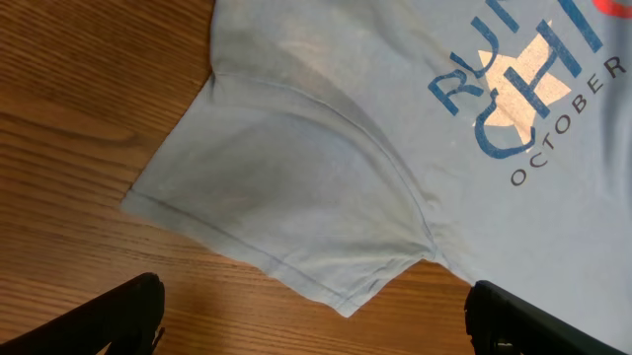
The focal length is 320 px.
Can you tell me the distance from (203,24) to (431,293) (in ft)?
0.90

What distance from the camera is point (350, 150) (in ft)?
0.72

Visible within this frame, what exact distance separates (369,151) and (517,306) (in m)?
0.16

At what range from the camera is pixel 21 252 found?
19.8cm

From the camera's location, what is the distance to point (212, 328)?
0.825 feet

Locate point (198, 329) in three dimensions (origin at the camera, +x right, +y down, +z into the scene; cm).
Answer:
(-9.3, 11.9, 24.9)

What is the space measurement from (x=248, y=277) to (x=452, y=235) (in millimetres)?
168

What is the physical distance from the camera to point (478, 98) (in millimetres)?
225

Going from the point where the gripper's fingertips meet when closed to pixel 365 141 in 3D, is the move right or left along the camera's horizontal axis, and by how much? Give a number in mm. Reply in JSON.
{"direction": "right", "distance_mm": 34}

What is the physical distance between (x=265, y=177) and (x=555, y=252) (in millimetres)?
283

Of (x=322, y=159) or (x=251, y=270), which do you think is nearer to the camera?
(x=322, y=159)

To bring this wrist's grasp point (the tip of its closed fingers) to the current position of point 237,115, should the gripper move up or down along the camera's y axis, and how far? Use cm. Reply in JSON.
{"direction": "up", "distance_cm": 7.2}

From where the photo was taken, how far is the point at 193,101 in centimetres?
18.8

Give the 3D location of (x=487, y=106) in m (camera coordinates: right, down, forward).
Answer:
(0.122, -0.051, 0.229)

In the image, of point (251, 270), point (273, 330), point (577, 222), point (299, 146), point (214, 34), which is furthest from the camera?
point (577, 222)

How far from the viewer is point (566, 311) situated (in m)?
0.34

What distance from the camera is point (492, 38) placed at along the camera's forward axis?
21.1 centimetres

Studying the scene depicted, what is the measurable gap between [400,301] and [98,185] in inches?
9.78

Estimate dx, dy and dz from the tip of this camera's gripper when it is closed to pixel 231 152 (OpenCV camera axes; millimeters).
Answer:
(-54, -50, 109)

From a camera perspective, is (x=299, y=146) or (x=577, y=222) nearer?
(x=299, y=146)

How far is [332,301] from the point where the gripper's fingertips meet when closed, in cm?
18.4

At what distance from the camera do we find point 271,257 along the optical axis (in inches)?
9.34

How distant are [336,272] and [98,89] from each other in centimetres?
20.0

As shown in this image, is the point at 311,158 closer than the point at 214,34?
No

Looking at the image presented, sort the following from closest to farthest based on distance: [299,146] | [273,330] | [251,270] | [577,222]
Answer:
[299,146] → [251,270] → [273,330] → [577,222]

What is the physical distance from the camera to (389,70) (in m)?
0.20

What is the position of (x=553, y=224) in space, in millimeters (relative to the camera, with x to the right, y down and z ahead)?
(212, 41, 286)
